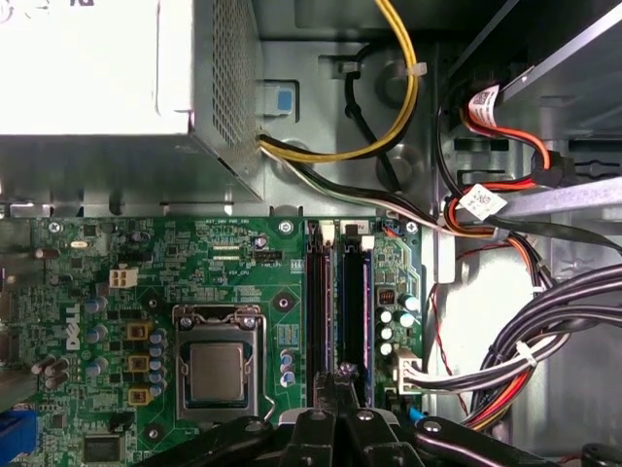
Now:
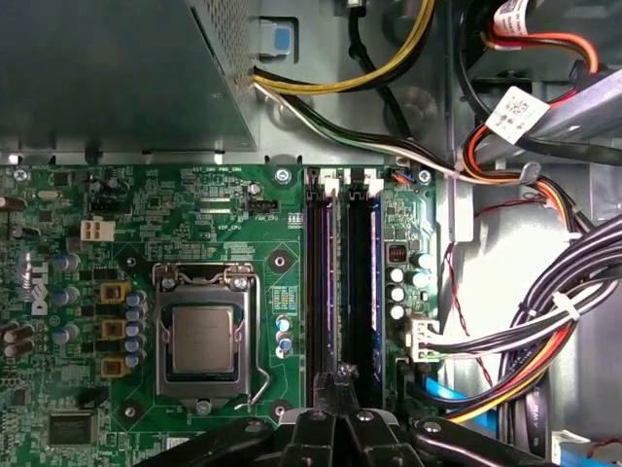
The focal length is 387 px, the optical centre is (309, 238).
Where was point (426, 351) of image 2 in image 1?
[410, 385]
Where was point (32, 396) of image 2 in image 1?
[68, 420]
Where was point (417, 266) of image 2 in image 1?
[404, 306]
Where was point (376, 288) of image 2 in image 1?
[367, 331]
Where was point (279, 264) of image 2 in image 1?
[283, 305]
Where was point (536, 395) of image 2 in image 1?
[501, 428]
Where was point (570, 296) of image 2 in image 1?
[530, 345]
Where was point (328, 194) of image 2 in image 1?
[325, 246]
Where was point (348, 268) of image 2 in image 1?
[343, 308]
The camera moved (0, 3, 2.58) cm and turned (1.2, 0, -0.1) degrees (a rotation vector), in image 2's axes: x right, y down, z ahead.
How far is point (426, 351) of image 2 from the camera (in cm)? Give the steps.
In image 1: (410, 385)
Lens distortion: small
Without the rotation = (410, 385) rotated by (-1.2, 0, 0.1) degrees = (411, 395)
Shift in y = 395 - 351 = 44 px
Pixels from centre = 395 - 238 = 157 px
Depth = (focal length * move down - pixels from centre * move ahead) / shift = (387 * 3 - 157 * 2.58) / 44 = (1161 - 405.06) / 44 = 755.94 / 44 = 17.2 cm
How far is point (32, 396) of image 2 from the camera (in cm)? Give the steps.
In image 1: (68, 420)
Lens distortion: small
Without the rotation = (68, 420) rotated by (-1.2, 0, 0.1) degrees = (65, 430)
Shift in y = 430 - 396 = 34 px
Pixels from centre = 430 - 238 = 192 px
Depth = (focal length * move down - pixels from centre * move ahead) / shift = (387 * 3 - 192 * 2.58) / 34 = (1161 - 495.36) / 34 = 665.64 / 34 = 19.6 cm
